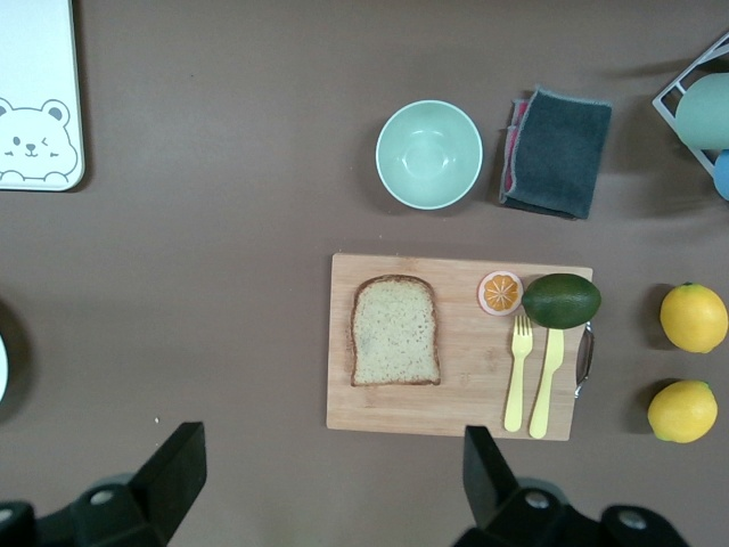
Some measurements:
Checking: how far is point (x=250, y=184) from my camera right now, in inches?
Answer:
About 22.0 in.
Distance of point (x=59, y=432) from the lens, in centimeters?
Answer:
About 61.9 cm.
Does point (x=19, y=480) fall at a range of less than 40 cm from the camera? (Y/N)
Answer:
N.
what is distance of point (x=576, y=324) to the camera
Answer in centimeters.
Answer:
About 50.9 cm.
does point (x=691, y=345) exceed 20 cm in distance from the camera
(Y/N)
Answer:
Y.
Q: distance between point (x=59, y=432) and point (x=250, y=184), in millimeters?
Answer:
About 449 mm.
